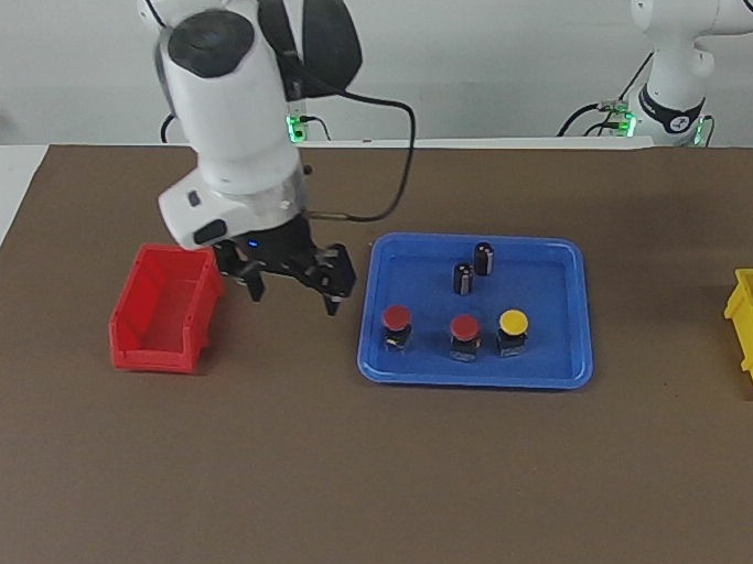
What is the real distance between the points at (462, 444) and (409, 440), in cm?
7.2
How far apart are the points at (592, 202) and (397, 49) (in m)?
0.879
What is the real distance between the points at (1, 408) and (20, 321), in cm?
14.3
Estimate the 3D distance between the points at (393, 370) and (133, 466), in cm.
36.0
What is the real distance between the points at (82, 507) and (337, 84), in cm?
63.8
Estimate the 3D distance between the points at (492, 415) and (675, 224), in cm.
47.0
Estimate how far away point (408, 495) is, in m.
0.875
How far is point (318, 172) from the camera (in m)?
1.207
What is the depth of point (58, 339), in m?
0.996
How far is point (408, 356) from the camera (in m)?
0.991
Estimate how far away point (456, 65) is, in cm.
185.4
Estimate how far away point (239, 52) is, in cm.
51.4
